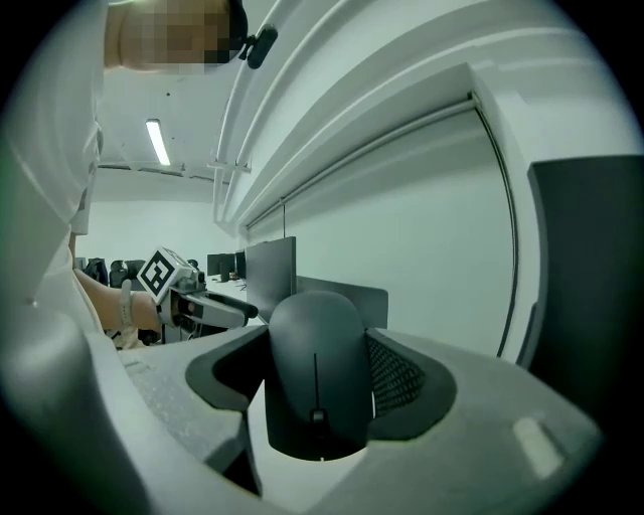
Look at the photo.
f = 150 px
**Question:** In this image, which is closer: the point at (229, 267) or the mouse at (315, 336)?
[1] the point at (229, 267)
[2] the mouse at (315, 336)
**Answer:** [2] the mouse at (315, 336)

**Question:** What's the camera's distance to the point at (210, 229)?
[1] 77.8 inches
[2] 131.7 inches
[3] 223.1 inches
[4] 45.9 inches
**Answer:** [2] 131.7 inches

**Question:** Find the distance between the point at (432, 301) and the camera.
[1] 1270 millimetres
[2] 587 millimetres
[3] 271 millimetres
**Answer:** [2] 587 millimetres

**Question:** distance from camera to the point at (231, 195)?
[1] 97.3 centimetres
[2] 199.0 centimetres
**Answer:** [2] 199.0 centimetres

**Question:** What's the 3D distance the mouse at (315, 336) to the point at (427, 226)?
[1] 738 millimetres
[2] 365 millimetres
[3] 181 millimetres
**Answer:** [1] 738 millimetres

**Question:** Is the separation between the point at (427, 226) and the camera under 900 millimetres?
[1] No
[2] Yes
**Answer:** [2] Yes

